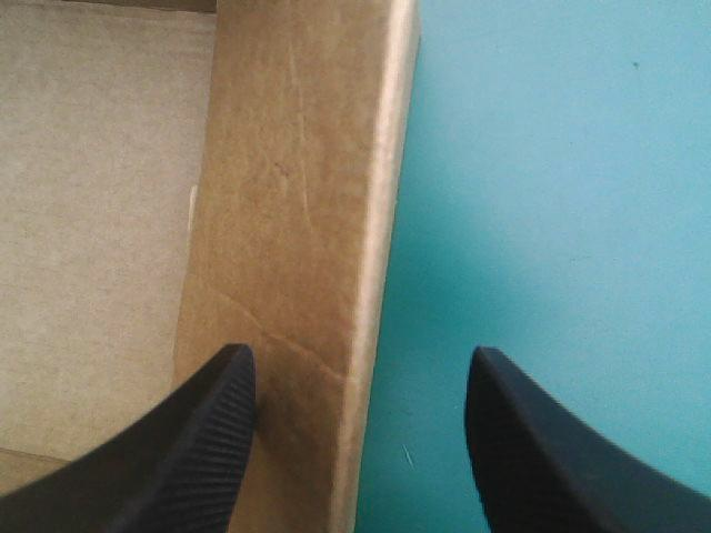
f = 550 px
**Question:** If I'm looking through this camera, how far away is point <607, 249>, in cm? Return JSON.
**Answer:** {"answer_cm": 18.8}

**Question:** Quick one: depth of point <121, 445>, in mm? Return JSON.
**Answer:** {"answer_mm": 79}

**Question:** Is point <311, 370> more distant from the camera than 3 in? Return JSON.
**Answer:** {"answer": true}

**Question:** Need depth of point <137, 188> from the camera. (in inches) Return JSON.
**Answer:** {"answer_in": 8.1}

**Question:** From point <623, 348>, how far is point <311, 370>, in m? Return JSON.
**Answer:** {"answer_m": 0.127}

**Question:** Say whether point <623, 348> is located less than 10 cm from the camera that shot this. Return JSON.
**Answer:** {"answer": false}

